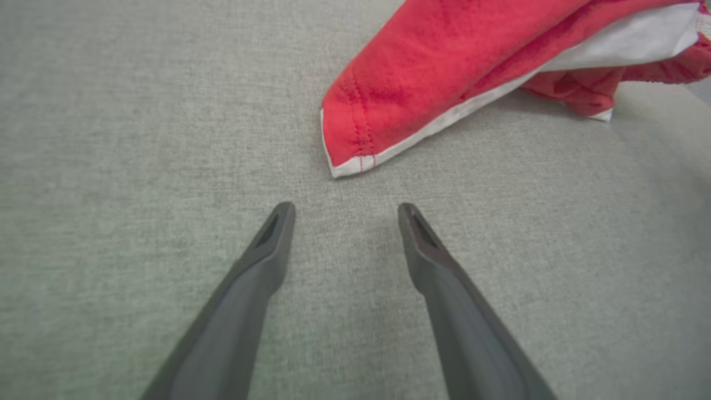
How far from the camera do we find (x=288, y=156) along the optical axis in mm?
115

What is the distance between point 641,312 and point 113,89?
256 mm

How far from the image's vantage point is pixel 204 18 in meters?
0.152

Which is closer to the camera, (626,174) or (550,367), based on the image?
(550,367)

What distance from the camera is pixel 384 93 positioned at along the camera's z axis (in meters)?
0.111

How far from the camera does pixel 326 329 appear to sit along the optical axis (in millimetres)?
88

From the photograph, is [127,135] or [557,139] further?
[557,139]

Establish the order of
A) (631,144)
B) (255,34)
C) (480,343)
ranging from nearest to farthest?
(480,343) < (255,34) < (631,144)

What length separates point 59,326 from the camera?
2.80 inches

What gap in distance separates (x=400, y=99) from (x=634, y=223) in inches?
6.27

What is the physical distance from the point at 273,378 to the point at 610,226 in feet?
0.590

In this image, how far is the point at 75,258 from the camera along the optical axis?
0.080 metres

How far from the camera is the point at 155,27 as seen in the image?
0.452 feet

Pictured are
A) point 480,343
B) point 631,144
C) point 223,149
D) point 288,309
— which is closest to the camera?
point 480,343

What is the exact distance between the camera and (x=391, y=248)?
107mm

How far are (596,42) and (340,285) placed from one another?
169 millimetres

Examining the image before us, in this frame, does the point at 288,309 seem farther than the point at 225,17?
No

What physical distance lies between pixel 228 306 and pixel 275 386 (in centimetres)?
3.4

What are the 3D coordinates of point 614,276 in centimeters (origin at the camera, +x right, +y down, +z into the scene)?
(12.5, 4.1, 12.6)

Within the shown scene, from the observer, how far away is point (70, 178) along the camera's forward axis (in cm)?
9.0

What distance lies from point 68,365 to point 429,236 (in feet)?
0.356

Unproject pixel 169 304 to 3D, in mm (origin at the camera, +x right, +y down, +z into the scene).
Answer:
(-57, 34, 81)

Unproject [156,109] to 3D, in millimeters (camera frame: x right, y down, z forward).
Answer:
(-84, -35, 111)
